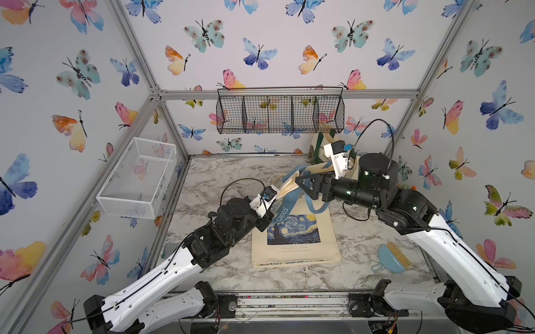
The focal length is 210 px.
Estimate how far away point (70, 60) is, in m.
0.594
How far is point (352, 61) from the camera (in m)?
0.875
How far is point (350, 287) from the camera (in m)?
0.802
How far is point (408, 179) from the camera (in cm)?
108.3
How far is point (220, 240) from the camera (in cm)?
51.0
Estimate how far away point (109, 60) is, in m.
0.722
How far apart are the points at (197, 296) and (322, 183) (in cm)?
50.4
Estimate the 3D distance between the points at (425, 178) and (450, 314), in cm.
65.4
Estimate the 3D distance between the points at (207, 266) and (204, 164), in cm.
80.6
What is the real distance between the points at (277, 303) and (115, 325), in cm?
52.2
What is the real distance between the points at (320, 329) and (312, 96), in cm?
91.0
